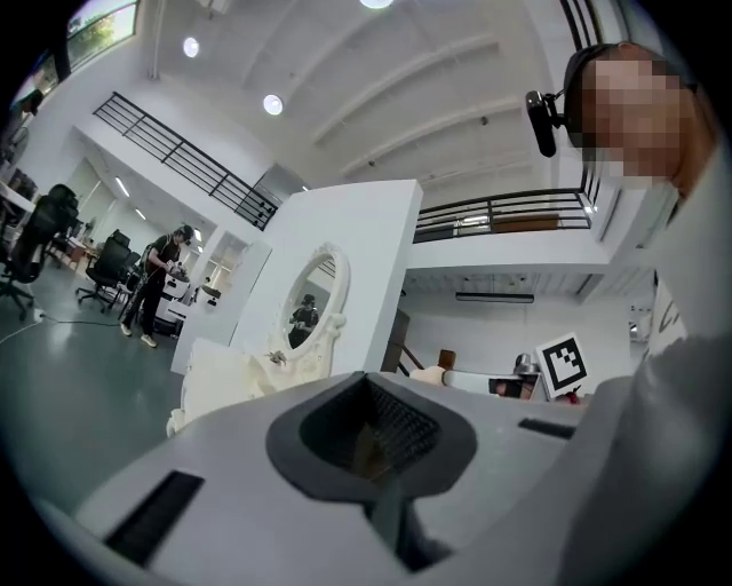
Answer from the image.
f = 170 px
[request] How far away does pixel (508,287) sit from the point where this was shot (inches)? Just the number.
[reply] 94.1
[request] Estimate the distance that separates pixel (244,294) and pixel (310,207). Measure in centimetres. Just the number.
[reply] 137.4
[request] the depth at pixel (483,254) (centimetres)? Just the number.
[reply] 211.7
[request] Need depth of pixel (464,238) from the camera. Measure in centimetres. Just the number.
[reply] 236.9
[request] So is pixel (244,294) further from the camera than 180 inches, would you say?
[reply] no
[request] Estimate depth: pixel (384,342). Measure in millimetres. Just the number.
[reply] 655
